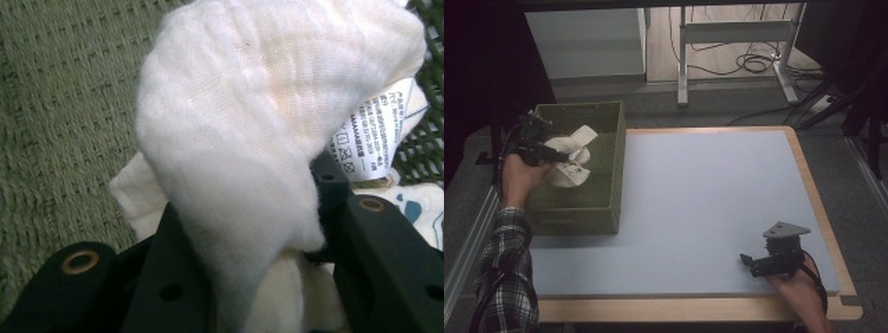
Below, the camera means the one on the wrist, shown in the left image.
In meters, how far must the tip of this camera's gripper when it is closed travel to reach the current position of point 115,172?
0.143

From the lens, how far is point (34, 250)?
180mm

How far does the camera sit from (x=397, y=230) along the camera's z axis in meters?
0.067

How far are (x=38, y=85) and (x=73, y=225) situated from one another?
10.7 cm

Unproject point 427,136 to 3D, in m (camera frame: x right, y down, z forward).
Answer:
(0.136, -0.020, 0.188)

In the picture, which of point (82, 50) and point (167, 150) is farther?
point (82, 50)

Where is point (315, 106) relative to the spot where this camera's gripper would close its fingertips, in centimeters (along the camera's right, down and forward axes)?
(1.5, -1.3, -2.1)

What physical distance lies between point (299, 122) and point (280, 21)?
29mm

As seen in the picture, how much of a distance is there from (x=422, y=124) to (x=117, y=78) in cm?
22.0

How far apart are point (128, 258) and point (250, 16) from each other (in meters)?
0.073

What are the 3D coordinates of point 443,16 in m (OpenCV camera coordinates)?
(0.122, -0.082, 0.156)

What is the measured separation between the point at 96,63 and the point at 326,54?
0.202 metres

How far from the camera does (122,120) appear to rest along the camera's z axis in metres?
0.227

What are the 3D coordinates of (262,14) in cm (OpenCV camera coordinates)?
(1.2, -4.3, 8.4)

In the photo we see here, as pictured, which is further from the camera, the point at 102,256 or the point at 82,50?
the point at 82,50

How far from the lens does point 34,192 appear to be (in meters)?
0.203

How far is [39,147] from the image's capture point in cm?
22.2

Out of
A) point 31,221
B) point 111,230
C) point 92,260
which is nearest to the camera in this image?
point 92,260

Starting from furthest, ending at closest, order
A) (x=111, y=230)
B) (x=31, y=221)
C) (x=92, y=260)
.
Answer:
(x=111, y=230), (x=31, y=221), (x=92, y=260)

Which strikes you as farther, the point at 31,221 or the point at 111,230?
the point at 111,230

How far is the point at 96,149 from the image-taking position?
22.3 centimetres

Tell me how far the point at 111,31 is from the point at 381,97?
0.214m

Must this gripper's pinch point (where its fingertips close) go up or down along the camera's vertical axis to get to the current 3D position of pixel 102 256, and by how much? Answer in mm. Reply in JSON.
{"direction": "down", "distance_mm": 24}

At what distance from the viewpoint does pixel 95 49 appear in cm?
23.7

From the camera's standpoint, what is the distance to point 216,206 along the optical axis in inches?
2.52

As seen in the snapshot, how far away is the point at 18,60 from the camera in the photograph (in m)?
0.233

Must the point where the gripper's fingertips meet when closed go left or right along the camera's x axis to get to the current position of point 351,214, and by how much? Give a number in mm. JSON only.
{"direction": "right", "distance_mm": 20}
